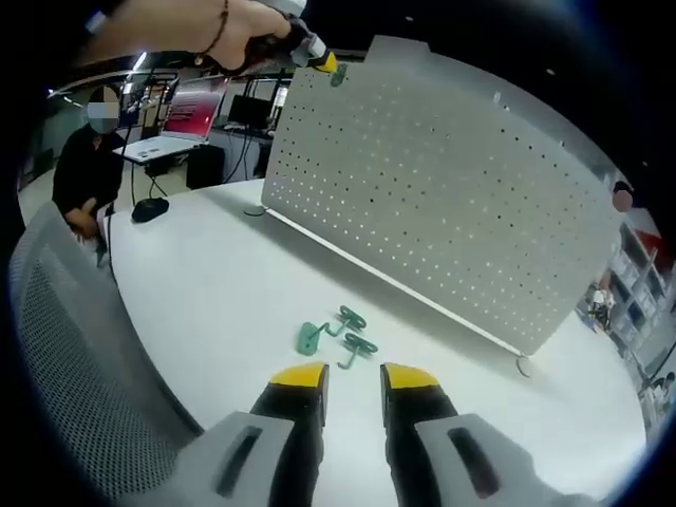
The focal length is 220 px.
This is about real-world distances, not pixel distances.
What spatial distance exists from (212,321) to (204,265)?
0.373ft

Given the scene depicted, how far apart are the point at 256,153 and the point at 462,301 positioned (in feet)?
7.666

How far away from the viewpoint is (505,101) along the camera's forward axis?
0.708 ft

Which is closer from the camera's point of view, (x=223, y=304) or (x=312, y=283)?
(x=223, y=304)

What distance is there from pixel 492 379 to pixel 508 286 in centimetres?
16.2

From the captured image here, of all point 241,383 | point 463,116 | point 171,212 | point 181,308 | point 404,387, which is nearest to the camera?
point 404,387

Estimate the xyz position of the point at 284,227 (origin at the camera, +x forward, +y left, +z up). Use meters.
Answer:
(0.472, 0.147, 0.070)

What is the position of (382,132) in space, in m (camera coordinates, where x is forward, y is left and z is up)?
(0.329, -0.053, 0.212)

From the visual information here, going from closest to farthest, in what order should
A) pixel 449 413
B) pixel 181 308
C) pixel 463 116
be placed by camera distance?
pixel 449 413
pixel 181 308
pixel 463 116

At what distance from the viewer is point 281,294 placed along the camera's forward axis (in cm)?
30.9

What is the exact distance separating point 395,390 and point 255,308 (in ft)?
0.783

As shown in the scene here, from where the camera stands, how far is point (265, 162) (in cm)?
214.0

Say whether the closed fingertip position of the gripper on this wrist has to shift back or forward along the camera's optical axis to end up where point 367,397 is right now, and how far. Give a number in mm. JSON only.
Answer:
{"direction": "forward", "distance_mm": 86}

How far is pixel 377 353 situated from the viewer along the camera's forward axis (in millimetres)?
273

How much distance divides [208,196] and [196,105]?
15.49 inches

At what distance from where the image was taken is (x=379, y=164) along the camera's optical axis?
0.353 m

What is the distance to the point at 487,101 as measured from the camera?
0.757 feet

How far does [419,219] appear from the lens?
355mm

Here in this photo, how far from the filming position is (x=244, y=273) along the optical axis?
0.317m

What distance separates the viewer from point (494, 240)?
1.006ft

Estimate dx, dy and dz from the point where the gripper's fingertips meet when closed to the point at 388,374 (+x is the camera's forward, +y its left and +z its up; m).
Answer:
(-0.033, -0.006, 0.001)

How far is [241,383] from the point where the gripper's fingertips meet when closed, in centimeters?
15.1

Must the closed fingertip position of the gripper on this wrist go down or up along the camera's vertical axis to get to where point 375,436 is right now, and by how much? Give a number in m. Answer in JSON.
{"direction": "down", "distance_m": 0.126}

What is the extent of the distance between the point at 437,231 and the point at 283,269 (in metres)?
0.262

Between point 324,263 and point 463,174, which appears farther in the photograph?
point 324,263

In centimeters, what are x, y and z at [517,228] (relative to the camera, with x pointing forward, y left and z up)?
(28.2, -26.3, 4.9)

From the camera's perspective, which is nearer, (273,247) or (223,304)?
(223,304)
